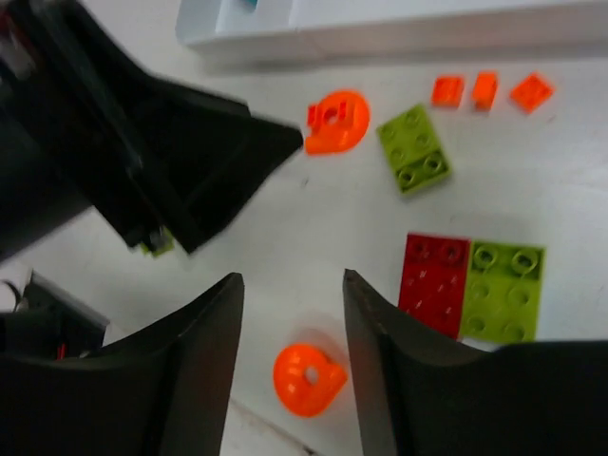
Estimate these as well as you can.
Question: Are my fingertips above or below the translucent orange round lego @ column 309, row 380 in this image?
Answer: Above

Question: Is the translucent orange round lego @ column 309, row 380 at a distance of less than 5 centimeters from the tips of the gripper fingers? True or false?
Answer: False

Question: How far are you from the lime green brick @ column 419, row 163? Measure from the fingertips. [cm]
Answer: 11.6 centimeters

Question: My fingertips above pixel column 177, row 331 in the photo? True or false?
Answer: True

